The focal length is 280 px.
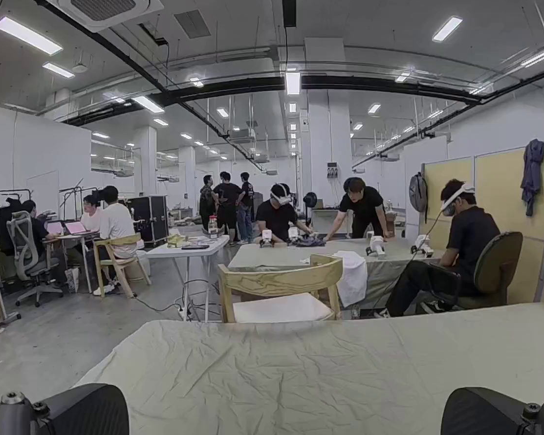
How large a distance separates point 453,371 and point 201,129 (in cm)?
877.5

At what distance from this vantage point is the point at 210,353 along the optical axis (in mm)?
827

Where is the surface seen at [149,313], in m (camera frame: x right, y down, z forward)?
(-1.155, 0.864, 2.327)

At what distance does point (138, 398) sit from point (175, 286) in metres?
2.759

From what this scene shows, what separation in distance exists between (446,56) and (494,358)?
349.15 inches

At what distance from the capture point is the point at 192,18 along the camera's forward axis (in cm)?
518.5

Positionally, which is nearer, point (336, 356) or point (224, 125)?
point (336, 356)

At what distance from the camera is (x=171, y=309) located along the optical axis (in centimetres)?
244.7

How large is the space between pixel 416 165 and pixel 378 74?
13.802 ft

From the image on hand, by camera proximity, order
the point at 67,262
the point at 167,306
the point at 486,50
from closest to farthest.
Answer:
1. the point at 167,306
2. the point at 67,262
3. the point at 486,50

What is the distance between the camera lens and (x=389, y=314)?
189.1 cm

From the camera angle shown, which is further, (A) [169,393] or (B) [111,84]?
(B) [111,84]

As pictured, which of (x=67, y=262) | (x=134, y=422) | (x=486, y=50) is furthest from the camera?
(x=486, y=50)

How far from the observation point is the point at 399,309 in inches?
71.77

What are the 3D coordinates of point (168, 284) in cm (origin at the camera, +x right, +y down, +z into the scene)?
(-132.0, 81.7, 329.9)

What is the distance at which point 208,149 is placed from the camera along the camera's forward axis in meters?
8.382

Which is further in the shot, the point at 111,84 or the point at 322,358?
the point at 111,84

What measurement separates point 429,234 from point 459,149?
7.921m

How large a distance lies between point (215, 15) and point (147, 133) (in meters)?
4.149

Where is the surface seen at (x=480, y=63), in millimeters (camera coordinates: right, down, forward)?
(6123, -4917, 6071)

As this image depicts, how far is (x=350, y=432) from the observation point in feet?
1.482

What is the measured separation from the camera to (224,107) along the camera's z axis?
8.089 meters

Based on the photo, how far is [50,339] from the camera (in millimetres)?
1699
